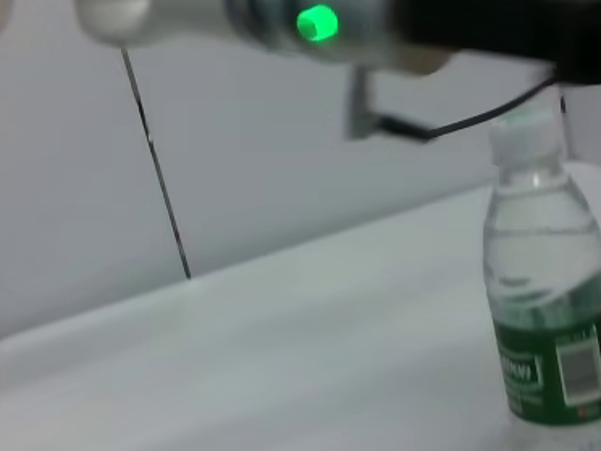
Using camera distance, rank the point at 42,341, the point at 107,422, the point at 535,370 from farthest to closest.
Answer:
the point at 42,341
the point at 107,422
the point at 535,370

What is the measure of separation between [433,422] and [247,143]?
1.374 ft

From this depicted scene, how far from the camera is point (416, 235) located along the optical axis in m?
0.879

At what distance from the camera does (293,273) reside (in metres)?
0.855

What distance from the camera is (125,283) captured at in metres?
0.911

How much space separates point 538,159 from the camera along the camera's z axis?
45.0cm

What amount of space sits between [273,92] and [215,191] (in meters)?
0.107

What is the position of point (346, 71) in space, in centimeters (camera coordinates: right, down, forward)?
(4.3, -14.4, 91.5)

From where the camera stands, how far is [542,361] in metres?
0.467

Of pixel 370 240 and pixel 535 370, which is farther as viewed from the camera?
pixel 370 240

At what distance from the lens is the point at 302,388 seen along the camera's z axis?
641 millimetres

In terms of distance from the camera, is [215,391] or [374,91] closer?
[215,391]

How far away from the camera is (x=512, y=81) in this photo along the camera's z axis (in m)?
0.955

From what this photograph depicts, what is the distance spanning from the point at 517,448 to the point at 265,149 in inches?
18.54

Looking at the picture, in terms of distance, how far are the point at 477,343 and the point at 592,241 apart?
0.201 m

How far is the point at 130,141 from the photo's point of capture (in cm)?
88.4

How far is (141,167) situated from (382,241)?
0.228 metres

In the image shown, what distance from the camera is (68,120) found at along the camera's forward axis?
0.863 m

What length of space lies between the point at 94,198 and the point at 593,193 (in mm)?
448

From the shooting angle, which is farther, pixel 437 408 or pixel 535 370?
pixel 437 408

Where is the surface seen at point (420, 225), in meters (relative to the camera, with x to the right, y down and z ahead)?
(0.111, 0.000, 0.900)

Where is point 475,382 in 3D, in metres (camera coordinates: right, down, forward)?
(0.108, 0.096, 0.597)

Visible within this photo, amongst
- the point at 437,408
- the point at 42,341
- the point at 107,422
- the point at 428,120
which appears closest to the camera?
the point at 437,408
